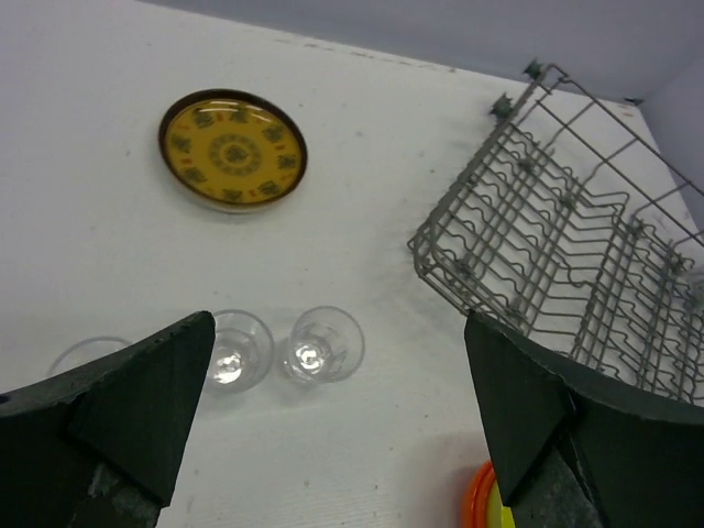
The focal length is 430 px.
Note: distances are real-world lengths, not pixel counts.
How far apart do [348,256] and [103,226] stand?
239mm

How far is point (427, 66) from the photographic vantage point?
654 millimetres

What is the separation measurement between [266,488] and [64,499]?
12.62 inches

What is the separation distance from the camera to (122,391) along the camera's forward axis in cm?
8.9

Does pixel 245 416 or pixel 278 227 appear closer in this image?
pixel 245 416

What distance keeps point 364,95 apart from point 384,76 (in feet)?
0.183

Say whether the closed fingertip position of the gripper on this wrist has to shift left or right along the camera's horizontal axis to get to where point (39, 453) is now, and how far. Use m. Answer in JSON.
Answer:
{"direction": "left", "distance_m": 0.041}

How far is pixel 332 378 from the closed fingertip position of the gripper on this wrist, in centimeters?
27.8

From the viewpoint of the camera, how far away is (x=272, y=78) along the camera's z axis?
53.5cm

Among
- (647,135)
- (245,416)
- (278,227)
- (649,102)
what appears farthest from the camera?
(649,102)

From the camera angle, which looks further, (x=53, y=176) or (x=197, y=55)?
(x=197, y=55)

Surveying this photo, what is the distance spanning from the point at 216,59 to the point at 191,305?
312mm

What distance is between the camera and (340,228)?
0.484m

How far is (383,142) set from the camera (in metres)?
0.559

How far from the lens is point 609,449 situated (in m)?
0.066

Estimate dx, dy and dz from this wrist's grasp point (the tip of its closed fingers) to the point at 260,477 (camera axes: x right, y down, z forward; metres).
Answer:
(-0.075, 0.153, 0.210)

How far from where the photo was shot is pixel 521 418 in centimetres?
9.9

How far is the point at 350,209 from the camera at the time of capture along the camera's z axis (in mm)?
499

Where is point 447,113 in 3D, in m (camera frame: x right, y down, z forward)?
(0.129, -0.225, 0.626)

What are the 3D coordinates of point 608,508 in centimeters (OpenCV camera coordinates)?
(4.1, 4.0, 7.0)

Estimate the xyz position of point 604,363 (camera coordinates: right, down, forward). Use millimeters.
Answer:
(313, 122, 542)

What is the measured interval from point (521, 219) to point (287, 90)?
0.356m

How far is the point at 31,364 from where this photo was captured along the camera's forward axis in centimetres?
33.2

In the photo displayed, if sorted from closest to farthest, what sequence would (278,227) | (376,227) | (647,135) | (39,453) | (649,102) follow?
(39,453)
(278,227)
(376,227)
(647,135)
(649,102)

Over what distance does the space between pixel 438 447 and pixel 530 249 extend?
0.296 metres

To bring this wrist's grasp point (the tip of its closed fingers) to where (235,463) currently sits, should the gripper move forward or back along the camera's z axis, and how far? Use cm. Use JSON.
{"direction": "forward", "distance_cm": 20.7}
